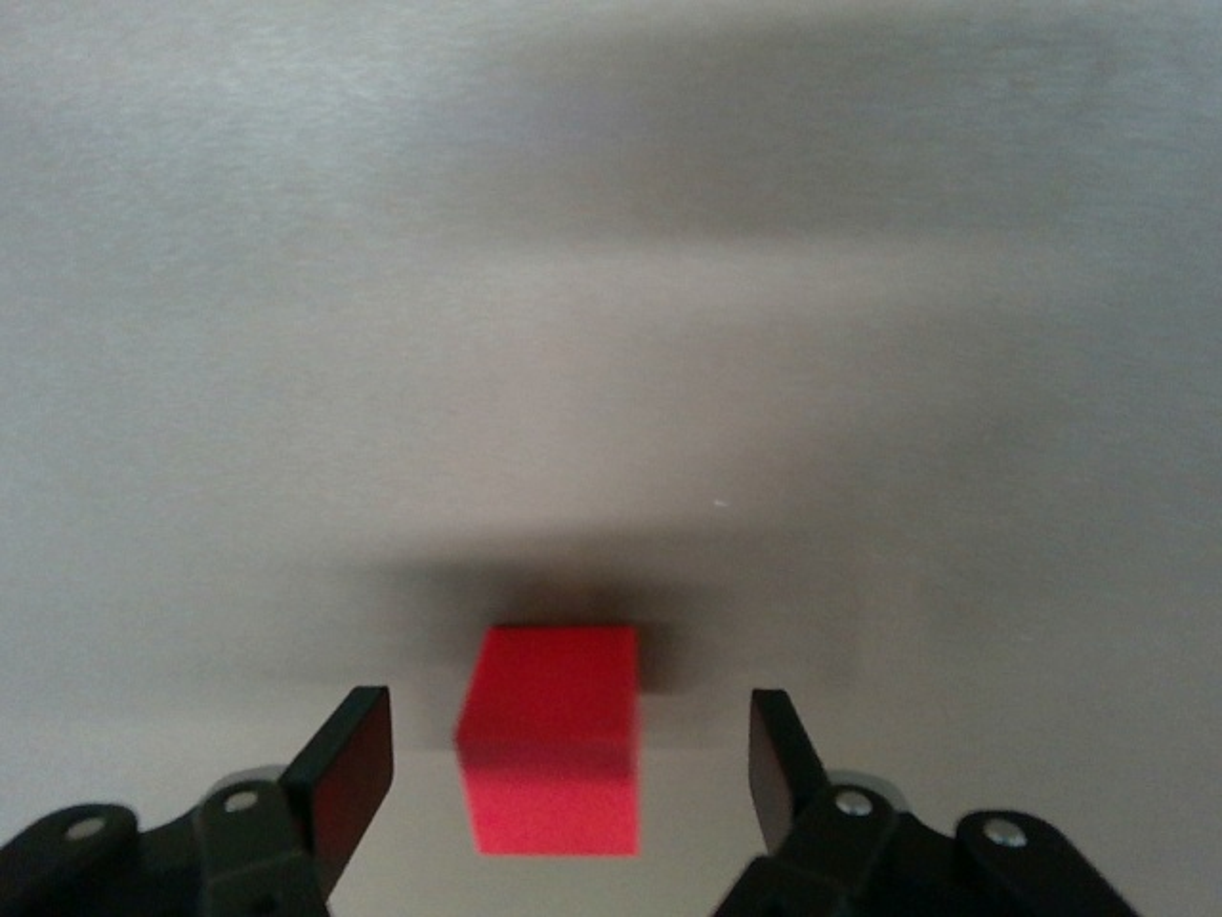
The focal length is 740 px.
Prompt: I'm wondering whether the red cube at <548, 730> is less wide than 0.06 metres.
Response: yes

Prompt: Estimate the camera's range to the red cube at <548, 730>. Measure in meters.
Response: 0.145

